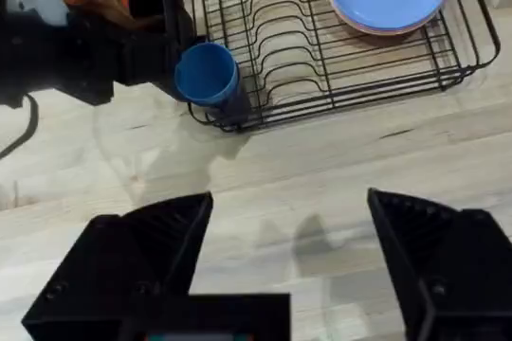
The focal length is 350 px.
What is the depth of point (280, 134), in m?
0.533
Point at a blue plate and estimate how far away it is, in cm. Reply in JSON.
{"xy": [382, 14], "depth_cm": 51.8}
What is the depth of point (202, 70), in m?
0.454
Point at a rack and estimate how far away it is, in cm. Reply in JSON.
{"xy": [320, 67], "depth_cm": 54.8}
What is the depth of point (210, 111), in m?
0.457
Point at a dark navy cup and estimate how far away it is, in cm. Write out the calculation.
Location: (208, 75)
Endpoints: (196, 45), (223, 124)
Size in pixels = sqrt((223 - 196)^2 + (124 - 45)^2) = 83 px
Actual size ≈ 11.7 cm
Distance from the camera = focal length * actual size / size in pixels = 350 * 11.7 / 83 = 49.3 cm
